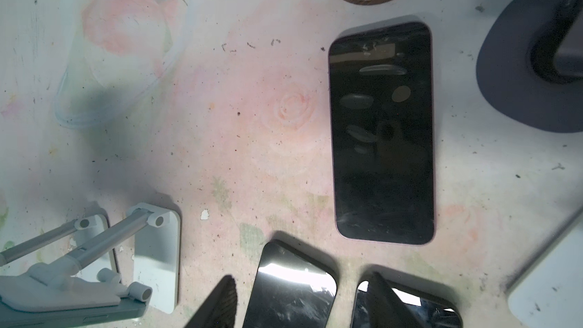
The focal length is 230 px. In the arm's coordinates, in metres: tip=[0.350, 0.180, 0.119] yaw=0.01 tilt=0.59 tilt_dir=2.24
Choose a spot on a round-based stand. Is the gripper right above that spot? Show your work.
Round-based stand: pixel (554, 102)
Where the gripper would land: (342, 220)
Gap right in the picture ≈ 0.129 m
Gap up in the picture ≈ 0.080 m
Picture right, in the arm's axes = (cos(yaw), sin(yaw)) = (cos(0.01), sin(0.01)) = (1.000, 0.010)
Picture up, in the arm's axes = (-sin(yaw), cos(yaw)) = (-0.010, 1.000)
Move = gap right × picture right + gap up × picture up = 0.129 × (1.000, 0.010) + 0.080 × (-0.010, 1.000) = (0.128, 0.081) m
Target = tip + move = (0.350, 0.180) + (0.128, 0.081) = (0.478, 0.261) m
Distance to move = √(0.128² + 0.081²) = 0.151 m
Lined up (within 0.02 m)? 0.151 ≥ 0.02, so no
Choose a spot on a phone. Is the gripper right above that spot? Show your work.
Phone: pixel (380, 62)
Where the gripper would land: (342, 220)
Gap right in the picture ≈ 0.028 m
Gap up in the picture ≈ 0.112 m
Picture right, in the arm's axes = (cos(yaw), sin(yaw)) = (cos(0.01), sin(0.01)) = (1.000, 0.010)
Picture up, in the arm's axes = (-sin(yaw), cos(yaw)) = (-0.010, 1.000)
Move = gap right × picture right + gap up × picture up = 0.028 × (1.000, 0.010) + 0.112 × (-0.010, 1.000) = (0.027, 0.112) m
Target = tip + move = (0.350, 0.180) + (0.027, 0.112) = (0.377, 0.292) m
Distance to move = √(0.027² + 0.112²) = 0.115 m
Lined up (within 0.02 m)? 0.115 ≥ 0.02, so no
